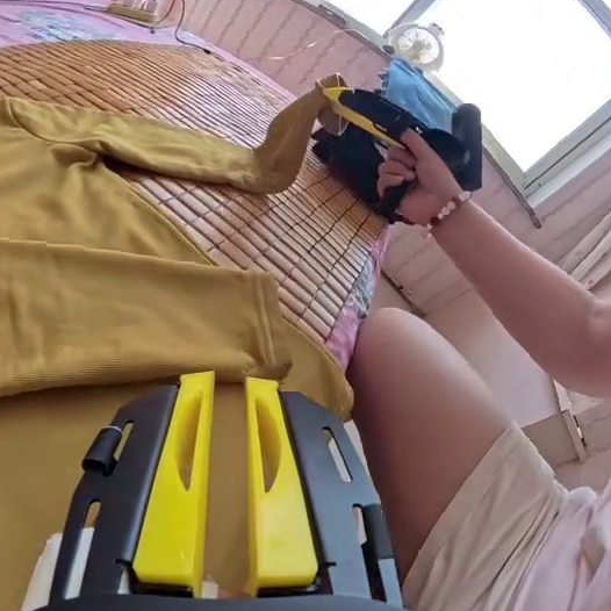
**Along the viewing direction, how far away is the point at (162, 196) (inches)? Number only.**
14.1

**What's the distance from my viewpoint to the point at (81, 440) (inches)? Number only.**
6.4

**How far do you reckon the point at (126, 261) is from the point at (487, 486) (inches)? Number only.**
16.5

**distance camera the point at (487, 486)
Give it in inches. Number only.**
11.4

**Where along the depth axis is the point at (498, 432), counting from the camera (inches)? Number only.**
13.2

